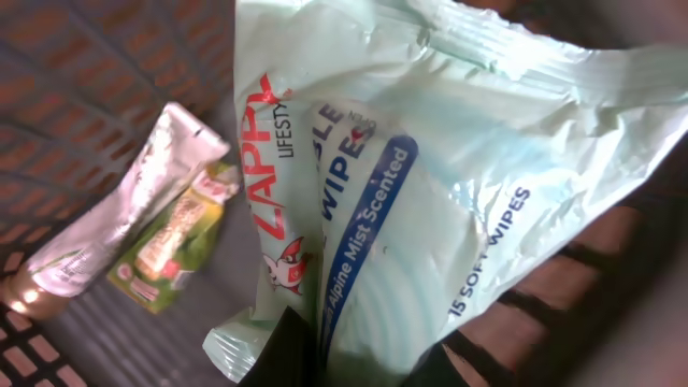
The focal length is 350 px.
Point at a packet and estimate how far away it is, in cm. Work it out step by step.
Position in the image: (152, 272)
Opposite edges: (131, 297), (237, 170)
Size in the image = sqrt((237 - 131)^2 + (297 - 170)^2) = 165 px
Real size ≈ 13.9 cm
Depth = focal length * real size / size in the image = 350 * 13.9 / 165 = 29.5 cm
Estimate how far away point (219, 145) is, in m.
0.341
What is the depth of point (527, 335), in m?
0.156
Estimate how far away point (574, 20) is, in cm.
43.5
